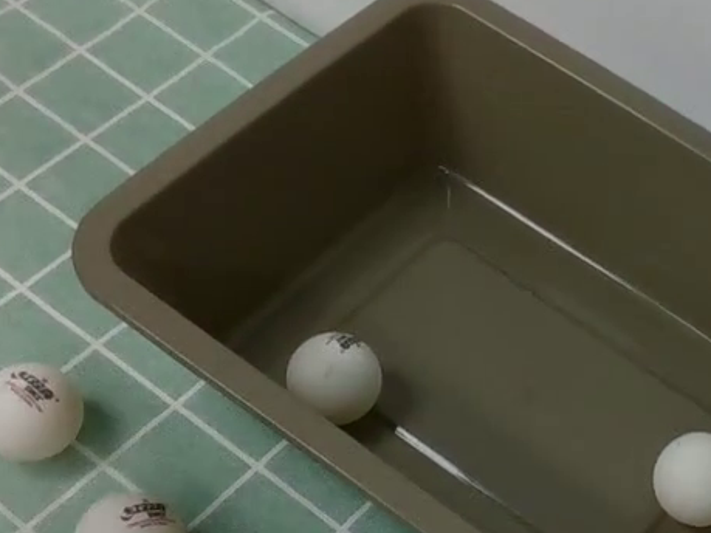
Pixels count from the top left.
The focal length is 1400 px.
**Question:** Find the difference in distance from the camera, pixel x=195, y=104 versus pixel x=397, y=383. Measure in inches. Roughly is fine. Digits only.
**Answer:** 4

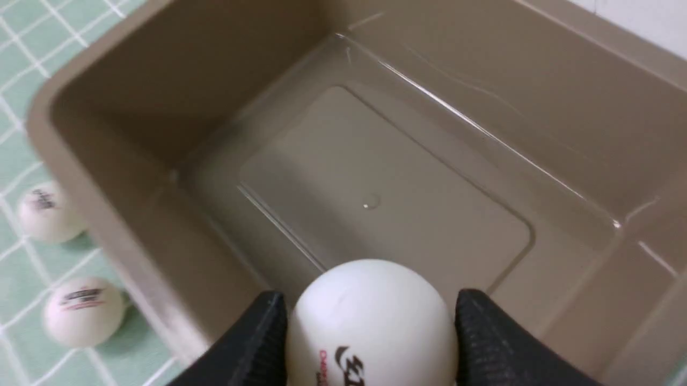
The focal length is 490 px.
**Question:** Find the difference in distance from the camera, pixel x=87, y=293 versus the table tennis ball at pixel x=371, y=322. Measure in inches. Roughly is fine. Digits only.
**Answer:** 7

